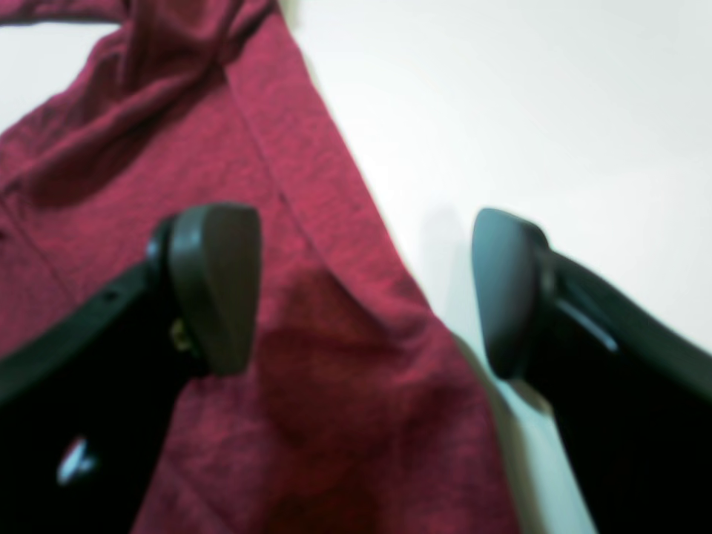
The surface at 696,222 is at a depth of 4 inches.
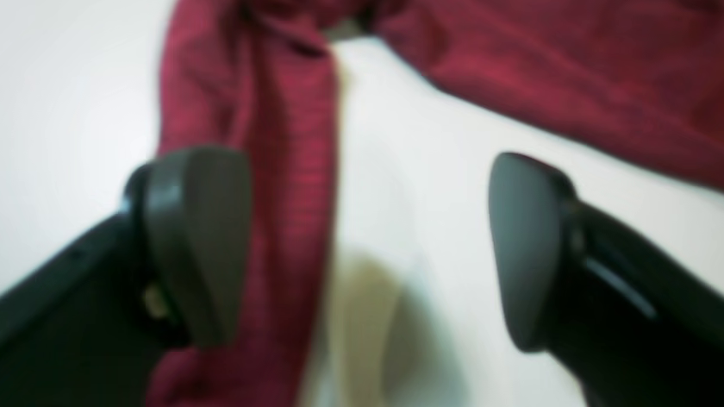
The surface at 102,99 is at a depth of 7 inches.
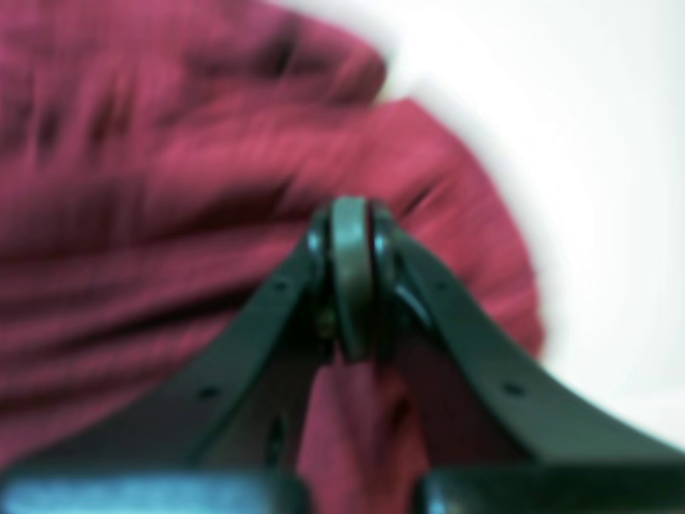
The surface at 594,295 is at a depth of 7 inches.
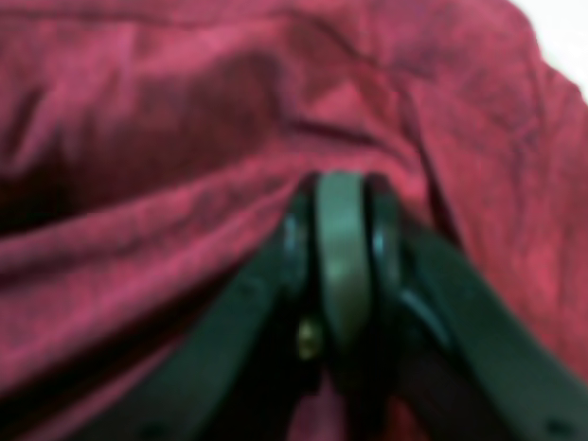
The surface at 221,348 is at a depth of 3 inches.
